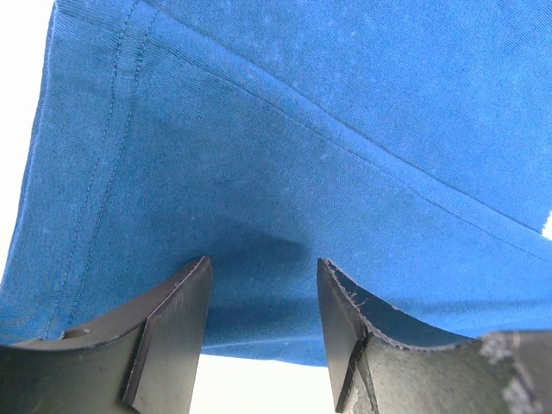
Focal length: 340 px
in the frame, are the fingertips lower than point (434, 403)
no

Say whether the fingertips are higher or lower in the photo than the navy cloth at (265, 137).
lower

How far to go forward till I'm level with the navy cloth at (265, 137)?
0.030 m

